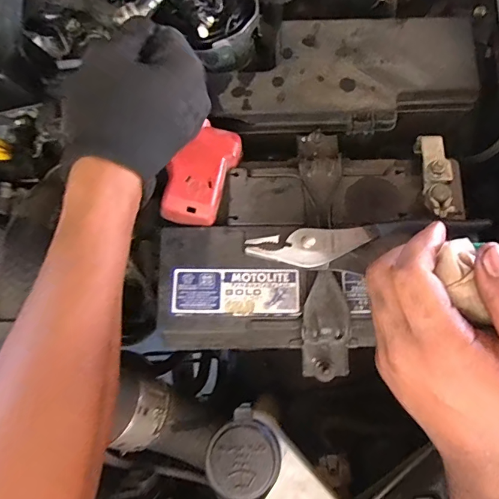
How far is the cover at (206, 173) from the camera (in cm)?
36.8
